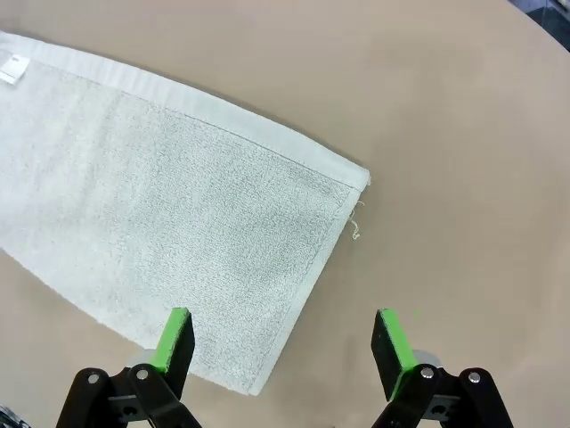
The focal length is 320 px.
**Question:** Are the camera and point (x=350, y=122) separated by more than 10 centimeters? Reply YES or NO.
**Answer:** YES.

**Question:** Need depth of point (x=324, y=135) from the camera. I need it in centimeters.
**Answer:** 18.5 centimeters.

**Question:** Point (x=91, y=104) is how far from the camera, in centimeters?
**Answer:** 18.6 centimeters.

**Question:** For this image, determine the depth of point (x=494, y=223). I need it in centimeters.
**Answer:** 18.8 centimeters.

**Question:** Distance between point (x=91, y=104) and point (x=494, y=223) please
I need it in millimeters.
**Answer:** 290 millimeters.

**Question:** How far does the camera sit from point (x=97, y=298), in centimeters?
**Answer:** 20.6 centimeters.

